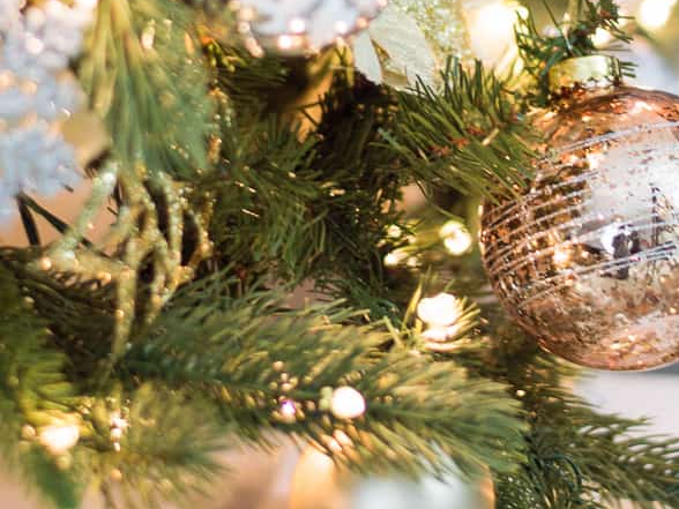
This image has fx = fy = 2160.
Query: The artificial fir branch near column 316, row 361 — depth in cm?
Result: 58.7
